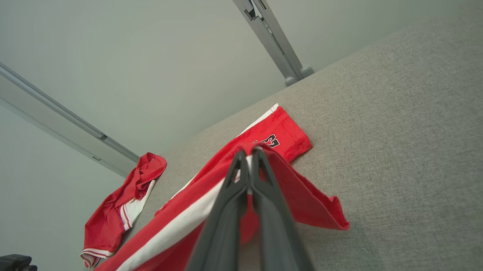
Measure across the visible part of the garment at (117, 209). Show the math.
Physical size ≈ 31.4 cm
Edge pixels: (84, 263), (153, 154)
Size in the image = √((153 - 84)² + (263 - 154)²) = 129 px
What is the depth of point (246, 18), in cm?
54.8
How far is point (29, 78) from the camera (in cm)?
77.3
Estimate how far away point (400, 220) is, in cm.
16.3
